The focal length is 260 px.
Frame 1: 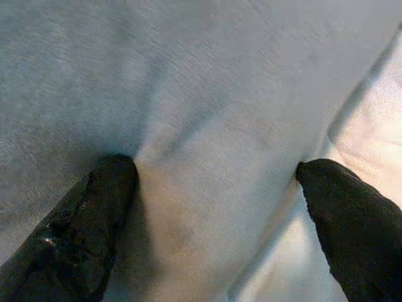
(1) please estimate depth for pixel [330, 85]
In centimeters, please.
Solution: 10.5
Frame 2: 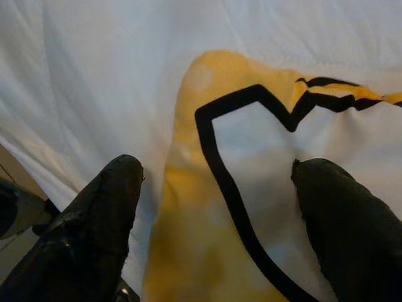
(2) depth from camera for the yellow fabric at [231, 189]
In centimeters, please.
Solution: 10.6
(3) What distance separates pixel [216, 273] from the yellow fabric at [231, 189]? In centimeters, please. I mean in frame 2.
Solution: 3.4
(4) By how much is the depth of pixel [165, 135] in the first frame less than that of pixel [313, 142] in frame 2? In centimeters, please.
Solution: 2.0
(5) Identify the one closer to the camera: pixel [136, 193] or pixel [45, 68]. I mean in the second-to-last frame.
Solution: pixel [45, 68]
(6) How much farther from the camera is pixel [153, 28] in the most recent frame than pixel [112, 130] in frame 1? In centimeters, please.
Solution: 4.2
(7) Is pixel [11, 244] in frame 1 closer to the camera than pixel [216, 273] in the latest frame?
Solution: yes
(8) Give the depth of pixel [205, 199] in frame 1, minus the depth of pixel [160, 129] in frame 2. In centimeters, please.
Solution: -2.1
